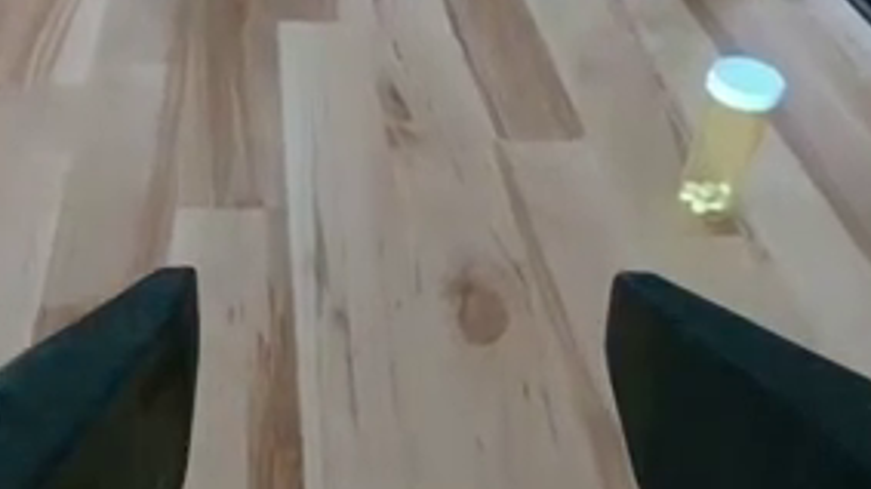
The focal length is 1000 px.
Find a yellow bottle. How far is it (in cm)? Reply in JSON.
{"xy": [746, 87], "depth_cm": 36.4}
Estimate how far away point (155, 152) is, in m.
0.419
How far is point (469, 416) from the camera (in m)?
0.316
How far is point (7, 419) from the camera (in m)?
0.070
